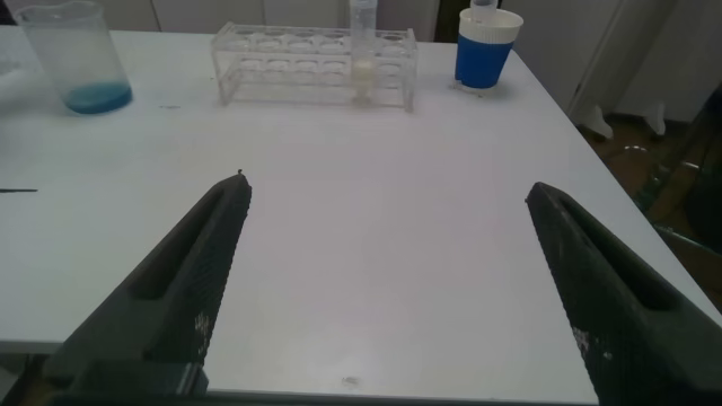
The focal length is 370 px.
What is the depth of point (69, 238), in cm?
29.2
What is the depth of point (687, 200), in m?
1.323
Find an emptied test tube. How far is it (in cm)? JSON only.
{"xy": [359, 21], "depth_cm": 41.1}
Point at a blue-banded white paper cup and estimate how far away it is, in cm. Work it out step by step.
Pixel: (487, 37)
Opposite edges: (458, 48), (509, 52)
Span in pixels = sqrt((509 - 458)^2 + (52 - 48)^2) = 51 px
Actual span ≈ 6.3 cm
Depth = focal length * actual span / span in pixels = 370 * 6.3 / 51 = 45.7 cm
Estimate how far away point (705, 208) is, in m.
1.236
